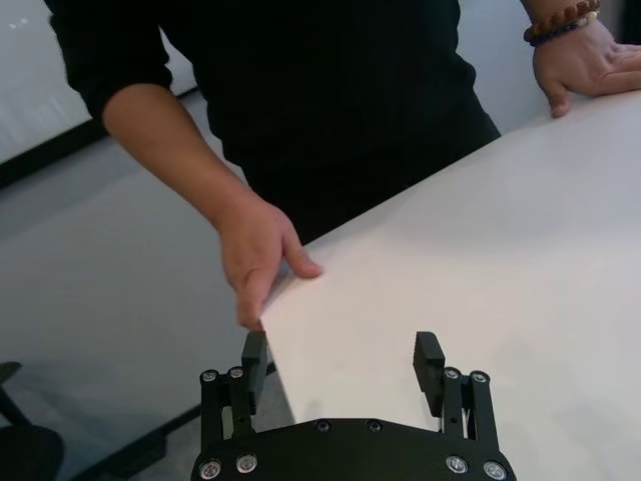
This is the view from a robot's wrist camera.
Camera-to-spot at <69, 155> range in centimeters? Return JSON.
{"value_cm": 106.6}
What's the depth to the spot at <465, 125> in centimeters? Return JSON.
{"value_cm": 51.1}
So is the spot at <301, 343> further from the camera than 13cm, would you say? Return JSON.
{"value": true}
Which one is farther, camera-wise: the spot at <609, 260> or the spot at <371, 159>? Return JSON.
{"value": "spot at <371, 159>"}
Please compare the spot at <461, 34> and the spot at <565, 128> and say which is nearer to the camera. Return JSON.
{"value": "spot at <565, 128>"}
